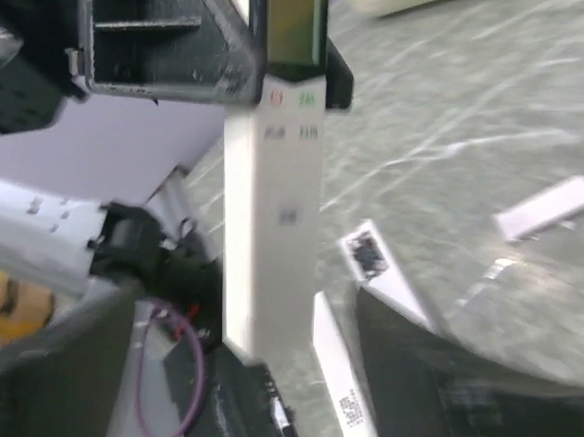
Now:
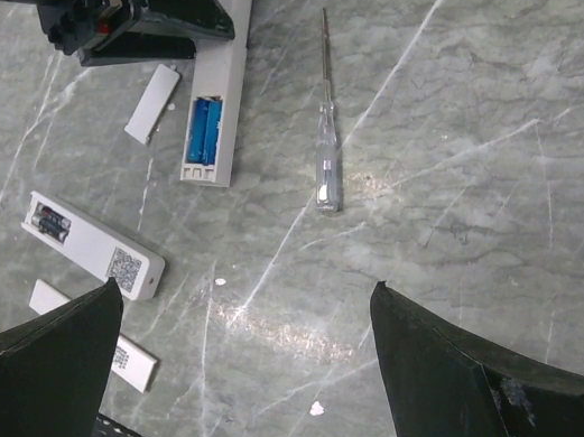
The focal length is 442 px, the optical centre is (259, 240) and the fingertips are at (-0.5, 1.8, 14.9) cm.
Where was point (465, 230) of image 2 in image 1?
out of view
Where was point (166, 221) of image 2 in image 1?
[485, 332]
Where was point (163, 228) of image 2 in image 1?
[477, 334]
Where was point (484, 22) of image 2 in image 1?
out of view
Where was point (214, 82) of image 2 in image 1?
out of view
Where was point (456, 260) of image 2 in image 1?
out of view
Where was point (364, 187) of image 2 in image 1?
out of view
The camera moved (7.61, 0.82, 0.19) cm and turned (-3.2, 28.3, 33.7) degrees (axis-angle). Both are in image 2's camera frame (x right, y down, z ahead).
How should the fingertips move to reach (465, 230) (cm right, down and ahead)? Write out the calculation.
In image 1: out of view, so can't triangulate
Depth: about 24.5 cm
Right of the camera = (x - centre x) * depth / focal length = (465 - 259) * 24.5 / 442 = 11.4 cm
Down from the camera = (y - centre y) * depth / focal length = (230 - 240) * 24.5 / 442 = -0.6 cm
From the fingertips = (right, down, depth) - fingertips = (11.4, -0.6, 24.5) - (-0.5, 1.8, 14.9) = (11.9, -2.4, 9.6) cm
If I closed now, would that point be between the fingertips? no
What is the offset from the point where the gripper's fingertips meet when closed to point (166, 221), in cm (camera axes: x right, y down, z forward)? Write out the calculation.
In image 1: (485, 332)
Lens distortion: small
Without the rotation = (485, 332) rotated by (3.2, -28.3, -33.7) degrees = (264, 233)
Shift in x = 264 - 166 = 98 px
Pixels from centre = 264 - 259 = 5 px
Depth = (focal length * move right - pixels from centre * move ahead) / shift = (442 * 7.61 - 5 * 0.19) / 98 = (3363.62 - 0.95) / 98 = 3362.67 / 98 = 34.3 cm
Right of the camera = (x - centre x) * depth / focal length = (166 - 259) * 34.3 / 442 = -7.2 cm
Down from the camera = (y - centre y) * depth / focal length = (221 - 240) * 34.3 / 442 = -1.5 cm
From the fingertips = (right, down, depth) - fingertips = (-7.2, -1.5, 34.3) - (-0.5, 1.8, 14.9) = (-6.7, -3.3, 19.4) cm
If I closed now, would that point be between the fingertips? no
